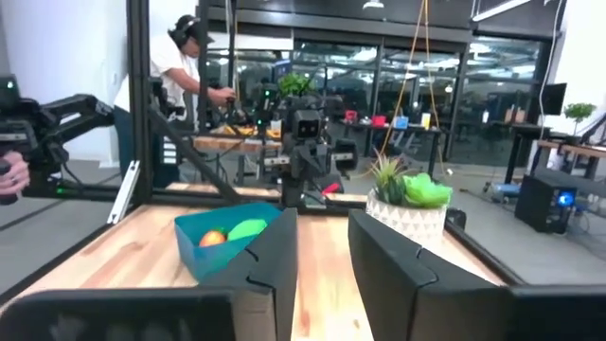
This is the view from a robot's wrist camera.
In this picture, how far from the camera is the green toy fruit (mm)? About 517 mm.
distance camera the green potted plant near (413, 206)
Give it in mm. About 480 mm.
